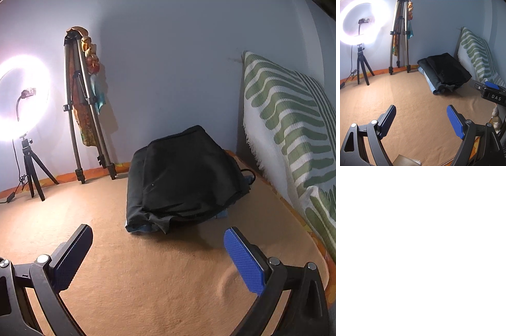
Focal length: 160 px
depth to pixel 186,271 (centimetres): 22.6
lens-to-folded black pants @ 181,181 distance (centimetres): 30.2
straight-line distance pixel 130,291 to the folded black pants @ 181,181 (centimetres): 21.8
